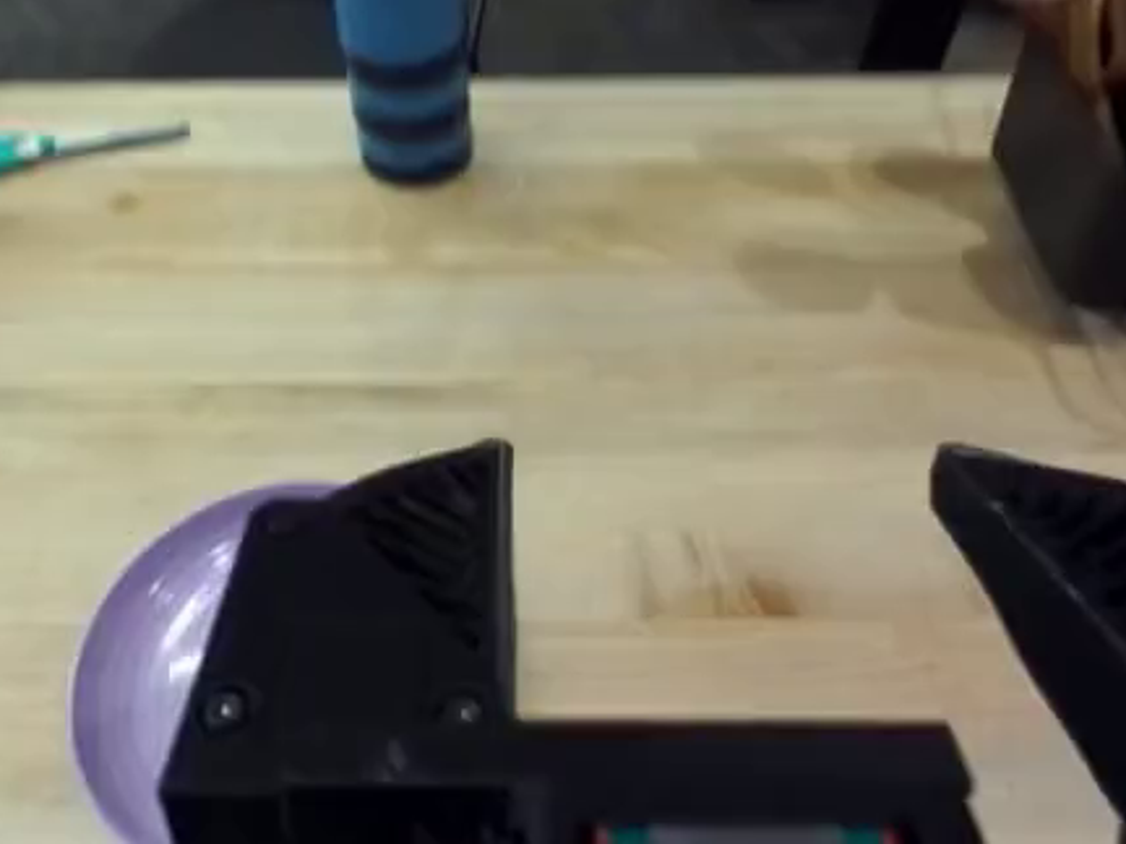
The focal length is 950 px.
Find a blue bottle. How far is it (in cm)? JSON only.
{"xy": [400, 37], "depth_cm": 55.3}
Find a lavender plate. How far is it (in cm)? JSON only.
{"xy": [170, 652], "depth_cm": 43.1}
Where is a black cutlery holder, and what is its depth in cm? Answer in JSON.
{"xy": [1111, 154], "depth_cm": 44.9}
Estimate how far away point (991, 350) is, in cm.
53.9
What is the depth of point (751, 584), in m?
0.455
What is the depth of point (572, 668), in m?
0.431
